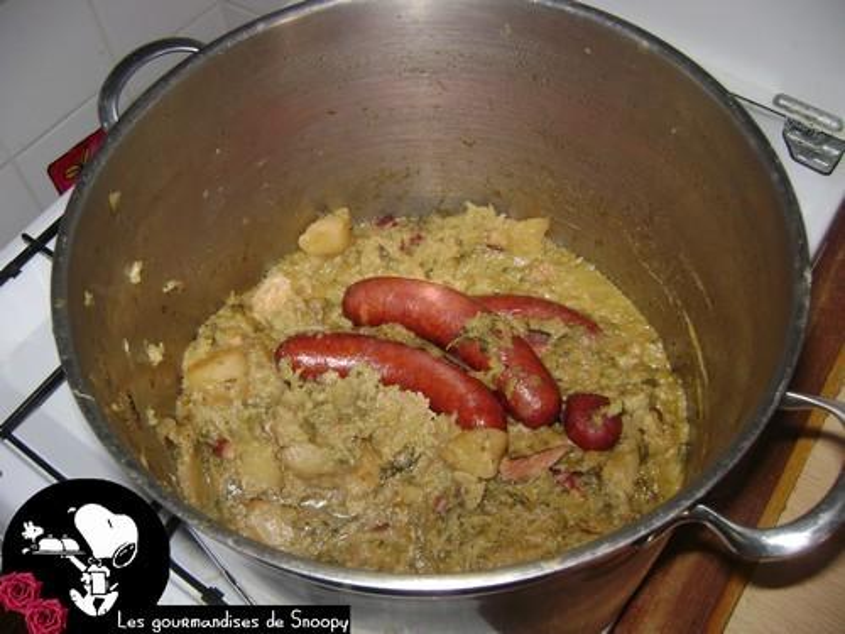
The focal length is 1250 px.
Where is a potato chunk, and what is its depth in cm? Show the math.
Location: (311, 460)
Endpoints: (283, 455), (345, 467)
Apparent size = sqrt((345 - 283)**2 + (467 - 455)**2) = 63 px
True size ~ 3.2 cm
Distance = focal length * true size / apparent size = 1250 * 3.2 / 63 = 63.5 cm
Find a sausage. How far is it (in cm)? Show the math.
Location: (397, 372)
Endpoints: (284, 340), (501, 406)
Apparent size = sqrt((501 - 284)**2 + (406 - 340)**2) = 227 px
True size ~ 11.4 cm
Distance = focal length * true size / apparent size = 1250 * 11.4 / 227 = 62.8 cm
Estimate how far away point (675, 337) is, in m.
0.706
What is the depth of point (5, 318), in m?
0.640
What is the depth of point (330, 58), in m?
0.667
